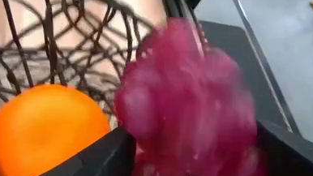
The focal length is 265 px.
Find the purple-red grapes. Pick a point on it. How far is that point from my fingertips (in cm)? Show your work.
Where the fingertips would meet: at (192, 131), depth ≈ 10.9 cm
Purple-red grapes: at (185, 118), depth ≈ 8.7 cm
Forward = object depth - fingertip depth = 8.7 - 10.9 = -2.2 cm
Right of the fingertips ≈ -0.5 cm
Down from the fingertips ≈ -0.8 cm
Total distance = sqrt(forward^2 + right^2 + down^2) = sqrt((-2.2)^2 + (-0.5)^2 + (-0.8)^2) = 2.4 cm
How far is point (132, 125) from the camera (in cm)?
9.2
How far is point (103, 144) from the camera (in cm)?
8.0
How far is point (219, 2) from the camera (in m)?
2.211
